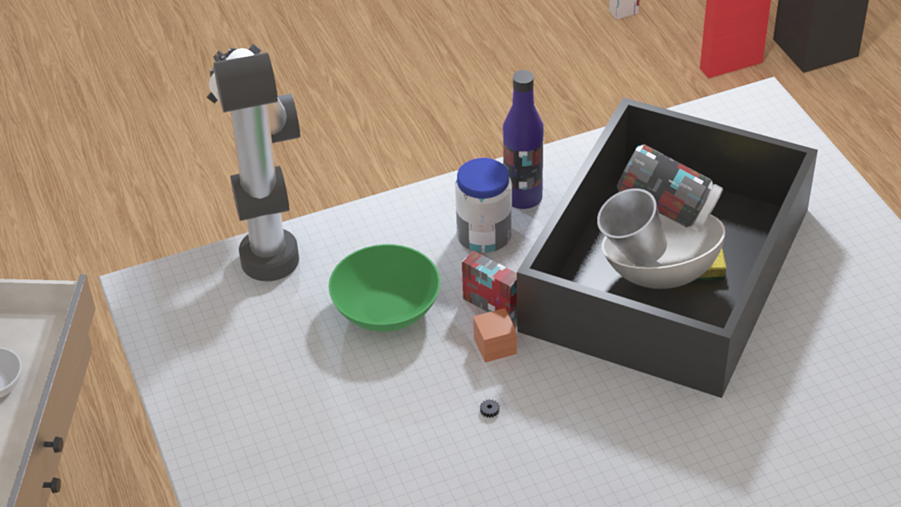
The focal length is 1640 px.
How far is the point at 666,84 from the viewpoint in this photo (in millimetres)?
3928

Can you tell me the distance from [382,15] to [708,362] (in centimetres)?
219.5

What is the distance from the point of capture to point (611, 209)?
2267mm

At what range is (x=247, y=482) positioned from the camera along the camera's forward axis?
6.949 feet

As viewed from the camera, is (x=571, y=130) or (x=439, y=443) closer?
(x=439, y=443)

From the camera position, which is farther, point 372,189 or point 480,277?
point 372,189

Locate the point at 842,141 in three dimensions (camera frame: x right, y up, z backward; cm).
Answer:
(90.3, 25.7, -376.4)

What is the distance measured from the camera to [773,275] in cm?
231.4

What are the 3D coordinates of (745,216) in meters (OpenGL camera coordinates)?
(0.439, 0.055, -2.436)

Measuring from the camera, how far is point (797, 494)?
2078mm

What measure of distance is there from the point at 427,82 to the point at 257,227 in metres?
1.70

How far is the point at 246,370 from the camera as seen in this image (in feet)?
7.39

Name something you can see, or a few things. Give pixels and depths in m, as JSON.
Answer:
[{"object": "jar", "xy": [483, 205], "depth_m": 2.327}, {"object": "gear", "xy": [489, 408], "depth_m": 2.182}]

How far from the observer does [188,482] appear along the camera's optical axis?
2.12 m

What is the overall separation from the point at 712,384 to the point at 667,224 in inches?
11.10

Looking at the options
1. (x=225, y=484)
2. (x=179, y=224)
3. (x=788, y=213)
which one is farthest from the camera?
(x=179, y=224)

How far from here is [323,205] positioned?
366.4cm

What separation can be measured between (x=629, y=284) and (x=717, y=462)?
33.3 cm
